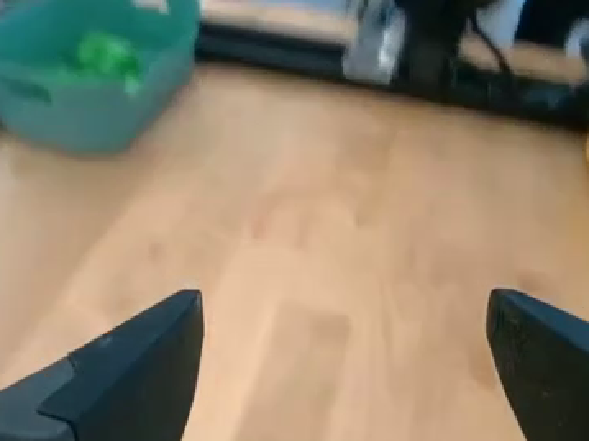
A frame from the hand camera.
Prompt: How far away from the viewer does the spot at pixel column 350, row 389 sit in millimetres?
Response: 309 millimetres.

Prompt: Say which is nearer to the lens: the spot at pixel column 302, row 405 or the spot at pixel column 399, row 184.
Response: The spot at pixel column 302, row 405.

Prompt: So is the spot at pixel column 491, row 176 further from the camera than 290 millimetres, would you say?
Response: Yes.

